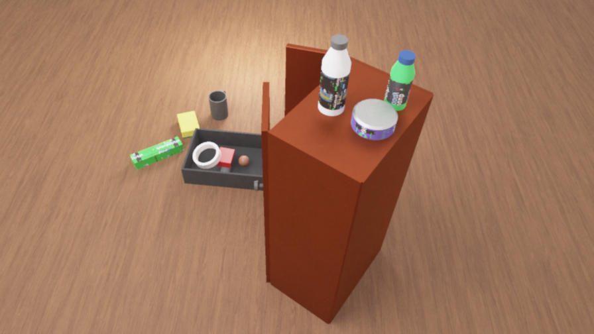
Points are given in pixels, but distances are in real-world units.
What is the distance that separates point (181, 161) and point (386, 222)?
0.788m

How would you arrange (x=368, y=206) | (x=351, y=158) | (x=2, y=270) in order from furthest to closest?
(x=2, y=270), (x=368, y=206), (x=351, y=158)

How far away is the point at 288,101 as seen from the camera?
1.166 m

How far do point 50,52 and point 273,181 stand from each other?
159.6 centimetres

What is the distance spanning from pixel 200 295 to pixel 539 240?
1090 millimetres

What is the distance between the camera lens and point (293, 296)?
4.258 feet

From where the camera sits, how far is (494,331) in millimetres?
1277

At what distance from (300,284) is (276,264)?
3.32 inches

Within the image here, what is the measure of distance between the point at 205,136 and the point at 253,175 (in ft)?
0.938

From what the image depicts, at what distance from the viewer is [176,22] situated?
222.4 cm

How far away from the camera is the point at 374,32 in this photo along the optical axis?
7.303 ft

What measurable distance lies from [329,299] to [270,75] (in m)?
1.118

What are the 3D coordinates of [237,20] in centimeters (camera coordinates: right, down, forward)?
(-29.7, -72.4, 225.1)

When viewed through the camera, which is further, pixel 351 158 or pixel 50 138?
pixel 50 138

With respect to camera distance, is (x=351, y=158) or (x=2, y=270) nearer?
(x=351, y=158)

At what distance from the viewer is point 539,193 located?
5.275 ft

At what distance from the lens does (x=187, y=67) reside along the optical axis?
199.9cm

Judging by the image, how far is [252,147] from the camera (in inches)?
66.69

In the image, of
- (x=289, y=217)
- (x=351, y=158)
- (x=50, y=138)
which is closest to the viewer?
(x=351, y=158)

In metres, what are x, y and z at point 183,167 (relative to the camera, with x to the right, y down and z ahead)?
(-0.380, 0.001, 1.529)

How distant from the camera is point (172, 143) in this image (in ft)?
5.412

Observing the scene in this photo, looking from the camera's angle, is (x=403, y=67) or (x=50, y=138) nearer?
(x=403, y=67)

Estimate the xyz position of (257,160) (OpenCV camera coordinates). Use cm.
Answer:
(-14.4, -2.5, 165.7)
